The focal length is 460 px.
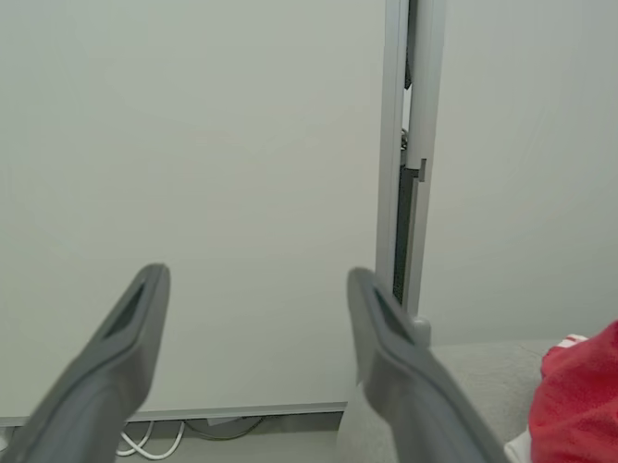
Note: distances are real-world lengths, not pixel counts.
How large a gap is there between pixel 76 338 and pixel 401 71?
65.2 centimetres

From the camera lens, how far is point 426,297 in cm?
76.0

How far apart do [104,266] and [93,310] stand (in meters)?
0.081

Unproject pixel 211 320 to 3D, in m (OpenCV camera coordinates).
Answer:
(-0.163, 0.147, 0.728)

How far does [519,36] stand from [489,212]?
24.5cm

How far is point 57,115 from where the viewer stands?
611 millimetres

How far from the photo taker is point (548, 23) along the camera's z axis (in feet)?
2.121

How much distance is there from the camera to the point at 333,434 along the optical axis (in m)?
0.833

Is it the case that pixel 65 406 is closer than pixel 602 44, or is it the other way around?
pixel 65 406

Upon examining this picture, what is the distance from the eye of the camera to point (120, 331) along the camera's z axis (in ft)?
0.274

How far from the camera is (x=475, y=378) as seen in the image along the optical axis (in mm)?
422

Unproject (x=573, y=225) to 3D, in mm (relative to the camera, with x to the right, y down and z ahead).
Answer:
(406, -9, 742)

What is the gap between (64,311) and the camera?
0.695 meters

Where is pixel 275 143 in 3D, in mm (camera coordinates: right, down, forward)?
(-51, -125, 658)

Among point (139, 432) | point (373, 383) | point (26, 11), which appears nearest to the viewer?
point (373, 383)

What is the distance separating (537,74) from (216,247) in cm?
51.8

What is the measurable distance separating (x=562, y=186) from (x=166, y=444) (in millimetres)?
797

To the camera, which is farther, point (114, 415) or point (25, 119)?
point (25, 119)

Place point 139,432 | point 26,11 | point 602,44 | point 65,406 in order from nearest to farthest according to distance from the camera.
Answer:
point 65,406 < point 26,11 < point 602,44 < point 139,432

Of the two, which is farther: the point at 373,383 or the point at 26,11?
the point at 26,11

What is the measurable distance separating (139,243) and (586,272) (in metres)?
0.716

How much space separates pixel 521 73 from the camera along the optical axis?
66.4 cm

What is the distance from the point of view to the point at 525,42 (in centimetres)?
65.2
